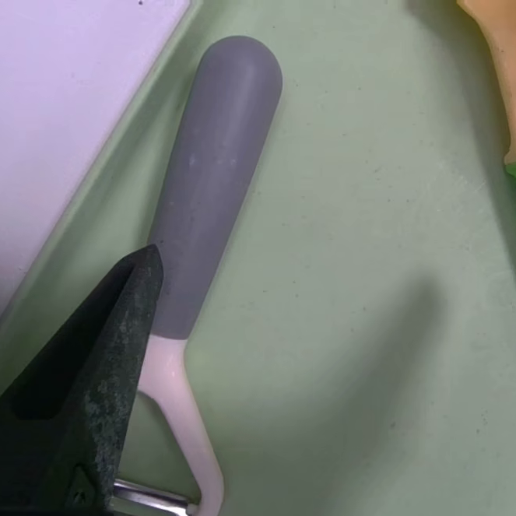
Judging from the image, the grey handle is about 8.5 cm long.
